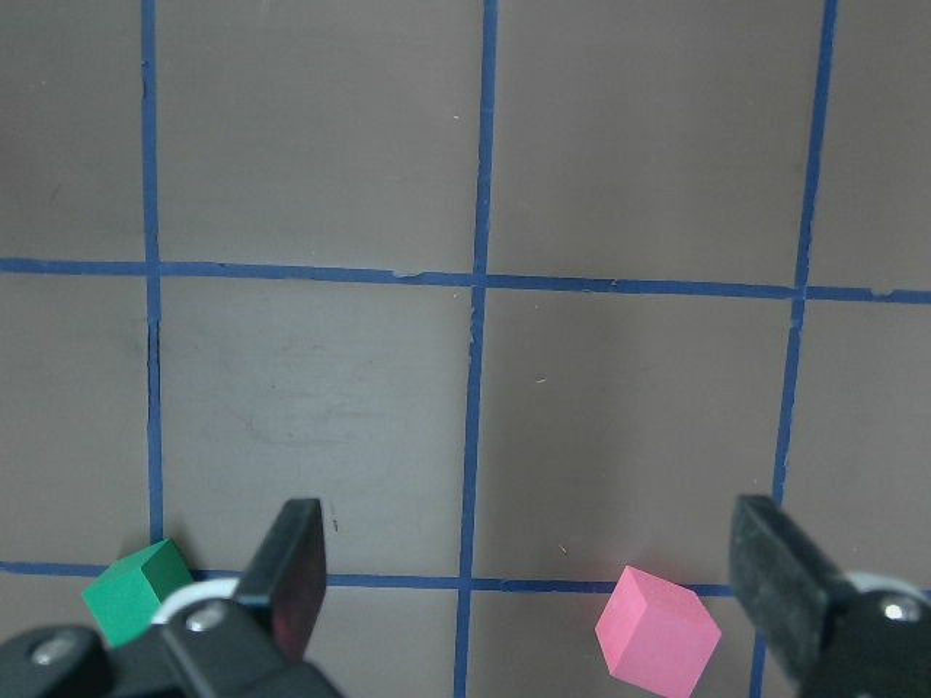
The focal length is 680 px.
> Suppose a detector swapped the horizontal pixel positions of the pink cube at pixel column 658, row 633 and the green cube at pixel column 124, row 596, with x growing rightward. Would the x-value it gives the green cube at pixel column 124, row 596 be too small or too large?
too large
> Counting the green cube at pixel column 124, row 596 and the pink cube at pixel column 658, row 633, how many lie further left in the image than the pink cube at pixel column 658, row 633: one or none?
one
